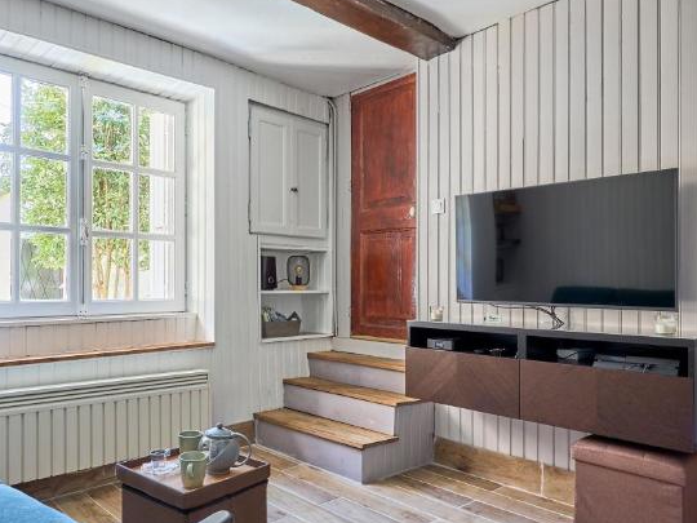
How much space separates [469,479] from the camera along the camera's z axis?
3.46 m

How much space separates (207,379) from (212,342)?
0.26 meters

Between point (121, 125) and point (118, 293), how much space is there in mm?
1060

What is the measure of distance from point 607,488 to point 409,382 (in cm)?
113

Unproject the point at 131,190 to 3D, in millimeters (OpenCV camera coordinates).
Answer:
(-1395, -453, 3653)

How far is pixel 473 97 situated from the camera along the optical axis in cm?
361

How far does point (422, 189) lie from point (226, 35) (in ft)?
5.09

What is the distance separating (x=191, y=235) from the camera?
3944mm

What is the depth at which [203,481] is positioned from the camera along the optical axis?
6.67ft

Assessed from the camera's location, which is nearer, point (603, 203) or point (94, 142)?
point (603, 203)

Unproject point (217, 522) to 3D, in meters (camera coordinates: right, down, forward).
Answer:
(-0.26, 0.50, 1.14)

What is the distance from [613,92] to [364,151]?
73.1 inches

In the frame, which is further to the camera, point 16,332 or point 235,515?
point 16,332

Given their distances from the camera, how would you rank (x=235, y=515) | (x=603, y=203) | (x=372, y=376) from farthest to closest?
1. (x=372, y=376)
2. (x=603, y=203)
3. (x=235, y=515)

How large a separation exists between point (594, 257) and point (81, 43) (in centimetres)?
285

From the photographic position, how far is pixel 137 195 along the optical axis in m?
3.69

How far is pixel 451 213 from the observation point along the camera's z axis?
147 inches

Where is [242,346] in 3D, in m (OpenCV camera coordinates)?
(-0.74, 0.58, 4.00)

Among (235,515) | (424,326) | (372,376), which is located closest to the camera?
(235,515)

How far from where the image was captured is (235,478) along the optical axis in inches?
83.2

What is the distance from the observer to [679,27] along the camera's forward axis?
2.80 m

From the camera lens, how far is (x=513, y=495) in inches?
127

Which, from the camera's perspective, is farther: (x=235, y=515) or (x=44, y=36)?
(x=44, y=36)
